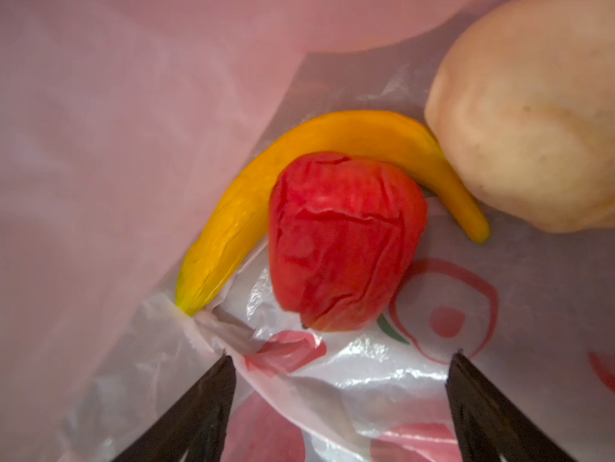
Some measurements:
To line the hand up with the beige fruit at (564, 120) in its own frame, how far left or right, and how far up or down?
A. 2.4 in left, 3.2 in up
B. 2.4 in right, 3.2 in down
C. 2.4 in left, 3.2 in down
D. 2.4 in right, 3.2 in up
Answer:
D.
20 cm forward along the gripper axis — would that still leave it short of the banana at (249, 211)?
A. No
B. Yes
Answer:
A.
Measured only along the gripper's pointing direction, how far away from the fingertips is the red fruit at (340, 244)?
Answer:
0.6 in
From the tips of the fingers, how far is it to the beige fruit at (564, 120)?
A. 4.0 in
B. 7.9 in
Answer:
A.
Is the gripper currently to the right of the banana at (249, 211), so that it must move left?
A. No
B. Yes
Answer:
B.
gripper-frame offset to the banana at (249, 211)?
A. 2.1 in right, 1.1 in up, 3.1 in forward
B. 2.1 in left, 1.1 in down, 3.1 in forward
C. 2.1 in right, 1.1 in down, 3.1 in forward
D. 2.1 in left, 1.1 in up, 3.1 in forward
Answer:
D.
